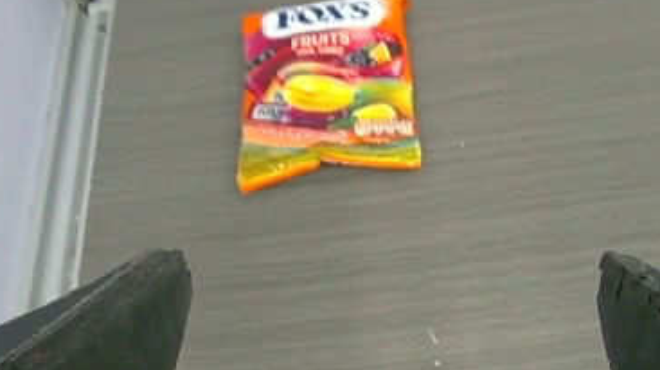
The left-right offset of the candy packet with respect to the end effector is 5.3 cm to the left.
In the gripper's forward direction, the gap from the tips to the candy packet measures 29.8 cm.
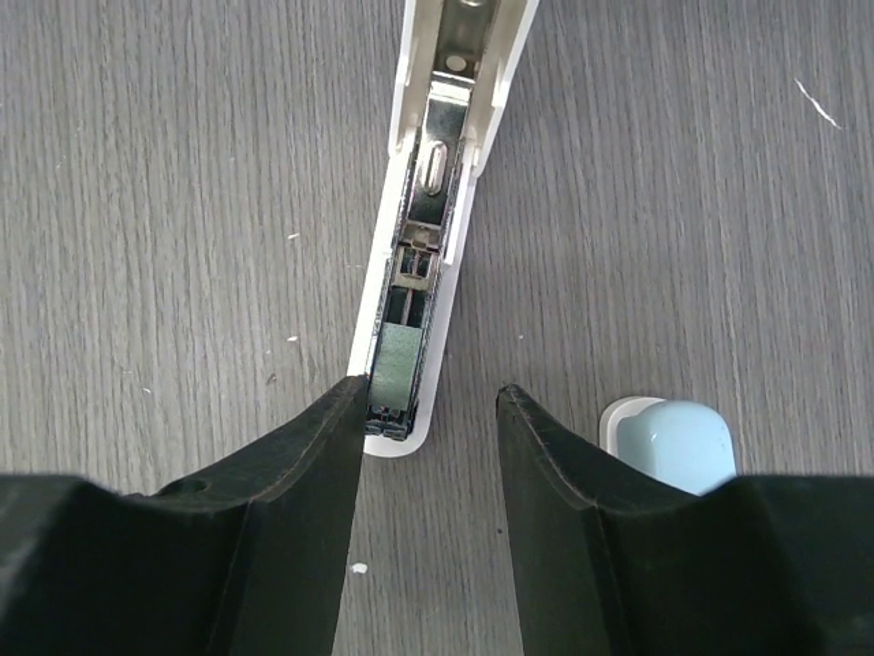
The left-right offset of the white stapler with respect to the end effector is 0.7 cm to the right.
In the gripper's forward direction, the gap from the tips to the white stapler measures 5.1 cm.
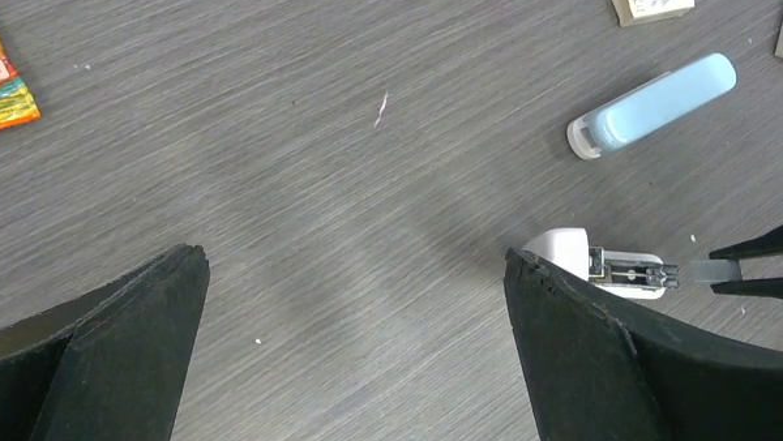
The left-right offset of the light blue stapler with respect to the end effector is 19.7 cm to the right.
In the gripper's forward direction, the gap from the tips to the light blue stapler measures 17.0 cm.
